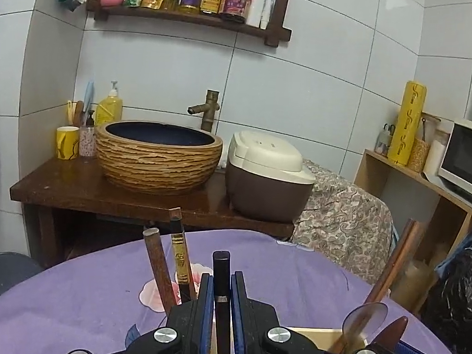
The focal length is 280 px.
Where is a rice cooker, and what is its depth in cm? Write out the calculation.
Position in the image: (268, 176)
Edges: (226, 171), (314, 182)
Span in pixels = sqrt((314 - 226)^2 + (182 - 171)^2) = 89 px
True span ≈ 22.3 cm
Depth = focal length * true span / span in pixels = 280 * 22.3 / 89 = 70.2 cm
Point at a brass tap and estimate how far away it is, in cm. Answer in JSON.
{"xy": [208, 112], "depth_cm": 95.3}
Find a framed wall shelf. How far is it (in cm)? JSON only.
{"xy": [183, 17], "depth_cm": 81.2}
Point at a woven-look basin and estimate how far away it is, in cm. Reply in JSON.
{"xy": [160, 158], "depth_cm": 66.0}
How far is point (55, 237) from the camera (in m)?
0.704
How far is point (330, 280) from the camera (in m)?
0.504
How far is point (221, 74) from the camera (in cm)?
98.2
